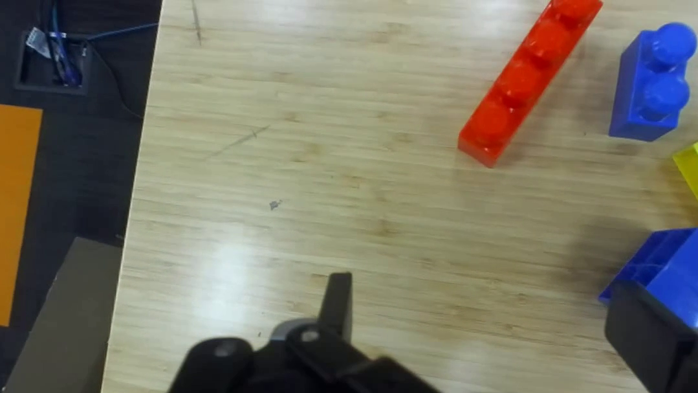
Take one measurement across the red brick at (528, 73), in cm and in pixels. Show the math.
Actual size ≈ 3.1 cm
Edges: (509, 60), (547, 86)
Size in pixels = √((547 - 509)² + (86 - 60)²) = 46 px
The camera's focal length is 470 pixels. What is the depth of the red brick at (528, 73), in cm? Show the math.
Depth = focal length · actual size / size in pixels = 470 · 3.1 / 46 = 31.7 cm
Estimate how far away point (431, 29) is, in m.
0.365
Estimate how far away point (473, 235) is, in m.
0.358
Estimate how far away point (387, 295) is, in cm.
36.4
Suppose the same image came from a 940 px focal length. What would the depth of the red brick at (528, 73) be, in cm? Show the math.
Depth = focal length · actual size / size in pixels = 940 · 3.1 / 46 = 63.3 cm
